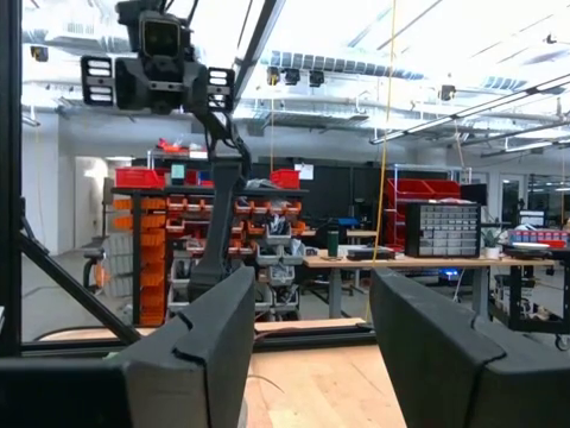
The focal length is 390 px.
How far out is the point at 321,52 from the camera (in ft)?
13.356

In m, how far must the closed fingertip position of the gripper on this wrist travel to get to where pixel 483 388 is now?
0.057

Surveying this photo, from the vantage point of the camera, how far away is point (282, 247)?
8.670 ft

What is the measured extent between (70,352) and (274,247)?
196.5 centimetres

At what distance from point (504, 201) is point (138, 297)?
5.033 m

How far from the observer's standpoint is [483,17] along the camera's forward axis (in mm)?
3800

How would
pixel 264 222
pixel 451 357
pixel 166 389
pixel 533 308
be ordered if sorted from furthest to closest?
pixel 533 308
pixel 264 222
pixel 451 357
pixel 166 389

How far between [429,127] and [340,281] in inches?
132.26

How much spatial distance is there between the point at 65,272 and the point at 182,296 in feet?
6.930

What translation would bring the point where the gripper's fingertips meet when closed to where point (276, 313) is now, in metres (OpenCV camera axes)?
(-0.073, 0.688, 2.635)

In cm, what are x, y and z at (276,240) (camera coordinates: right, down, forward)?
(-6.3, 18.1, 261.2)

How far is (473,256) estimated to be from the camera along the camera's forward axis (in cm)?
304.4

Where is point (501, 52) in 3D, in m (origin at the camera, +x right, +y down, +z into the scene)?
(2.447, -1.819, 4.402)

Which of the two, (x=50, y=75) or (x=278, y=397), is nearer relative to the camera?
(x=278, y=397)

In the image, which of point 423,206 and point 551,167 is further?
point 551,167

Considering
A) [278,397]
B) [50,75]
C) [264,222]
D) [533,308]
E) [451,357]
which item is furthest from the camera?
[50,75]

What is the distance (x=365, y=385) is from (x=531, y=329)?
3.536m

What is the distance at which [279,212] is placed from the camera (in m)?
2.636

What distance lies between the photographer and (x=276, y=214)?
2.634 metres

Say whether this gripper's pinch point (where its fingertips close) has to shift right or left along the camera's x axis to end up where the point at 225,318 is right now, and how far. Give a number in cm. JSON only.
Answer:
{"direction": "left", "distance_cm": 1.9}

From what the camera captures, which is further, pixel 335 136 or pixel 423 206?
pixel 335 136

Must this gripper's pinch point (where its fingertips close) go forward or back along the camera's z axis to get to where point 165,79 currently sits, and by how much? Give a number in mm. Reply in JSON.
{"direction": "forward", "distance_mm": 363}

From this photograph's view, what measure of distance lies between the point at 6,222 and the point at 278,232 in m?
2.060

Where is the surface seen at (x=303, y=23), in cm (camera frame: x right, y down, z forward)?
(17.9, -188.6, 381.5)

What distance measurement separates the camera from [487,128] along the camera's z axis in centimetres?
545.3

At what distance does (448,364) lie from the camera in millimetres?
67

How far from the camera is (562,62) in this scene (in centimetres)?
460.3
